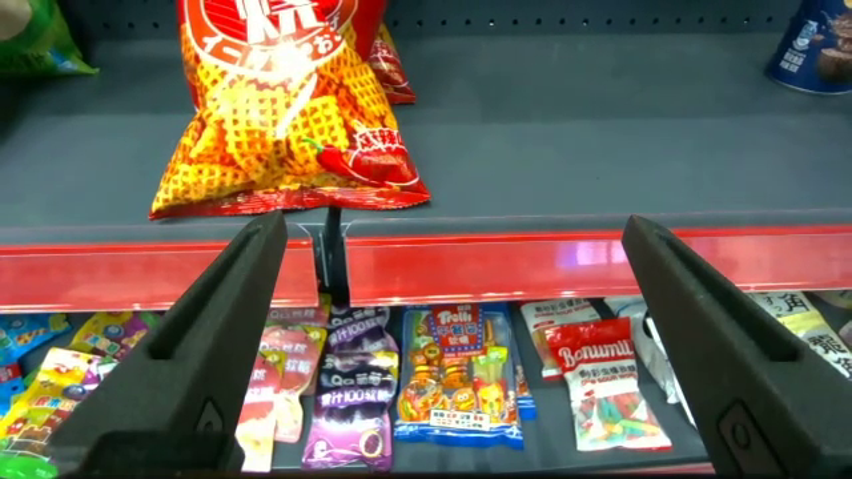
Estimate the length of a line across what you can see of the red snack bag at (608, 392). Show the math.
Actual size: about 13.9 cm
Opposite edges: (590, 324), (623, 446)
Apparent size = sqrt((623 - 590)^2 + (446 - 324)^2) = 126 px
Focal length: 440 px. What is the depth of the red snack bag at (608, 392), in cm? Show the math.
Distance from the camera = focal length * actual size / apparent size = 440 * 13.9 / 126 = 48.5 cm
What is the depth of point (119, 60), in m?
0.356
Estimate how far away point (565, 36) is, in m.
0.398
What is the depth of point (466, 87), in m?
0.327
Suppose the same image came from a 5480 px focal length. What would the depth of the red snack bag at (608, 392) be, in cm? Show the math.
Distance from the camera = focal length * actual size / apparent size = 5480 * 13.9 / 126 = 604.5 cm
